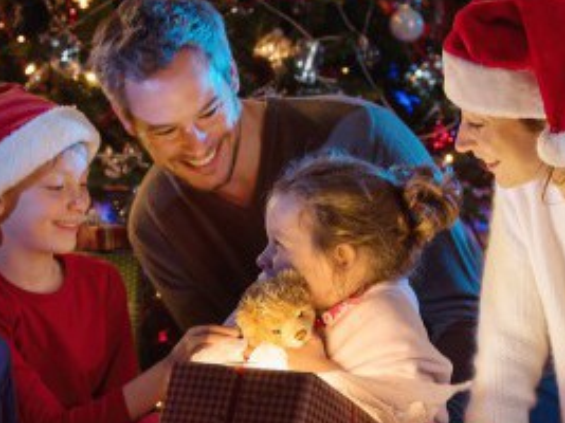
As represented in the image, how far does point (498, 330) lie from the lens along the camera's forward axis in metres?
2.73

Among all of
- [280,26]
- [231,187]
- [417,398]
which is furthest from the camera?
[280,26]

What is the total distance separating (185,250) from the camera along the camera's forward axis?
332 centimetres

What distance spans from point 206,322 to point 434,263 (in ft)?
1.56

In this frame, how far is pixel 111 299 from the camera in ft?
10.0

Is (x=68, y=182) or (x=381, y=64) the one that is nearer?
(x=68, y=182)

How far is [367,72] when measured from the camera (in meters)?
4.43

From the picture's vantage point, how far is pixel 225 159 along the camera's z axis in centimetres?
315

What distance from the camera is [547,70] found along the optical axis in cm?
243

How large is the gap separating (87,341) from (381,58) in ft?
6.01

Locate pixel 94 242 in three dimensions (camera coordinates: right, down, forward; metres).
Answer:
(-0.40, 0.07, 3.85)

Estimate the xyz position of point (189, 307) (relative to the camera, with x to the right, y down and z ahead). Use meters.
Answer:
(-0.17, 0.18, 3.37)

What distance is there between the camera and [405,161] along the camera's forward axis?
318 cm

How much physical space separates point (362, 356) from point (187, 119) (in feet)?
1.86

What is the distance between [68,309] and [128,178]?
3.85 feet

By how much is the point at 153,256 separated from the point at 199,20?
0.54 meters

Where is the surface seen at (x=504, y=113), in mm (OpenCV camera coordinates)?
(312, -138, 2516)

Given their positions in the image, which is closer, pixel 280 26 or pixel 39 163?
pixel 39 163

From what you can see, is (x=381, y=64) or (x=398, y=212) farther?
(x=381, y=64)

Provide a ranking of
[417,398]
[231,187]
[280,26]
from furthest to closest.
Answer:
1. [280,26]
2. [231,187]
3. [417,398]

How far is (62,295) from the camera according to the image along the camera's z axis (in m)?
2.96

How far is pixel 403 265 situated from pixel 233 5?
5.44 feet

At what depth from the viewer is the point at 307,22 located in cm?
439
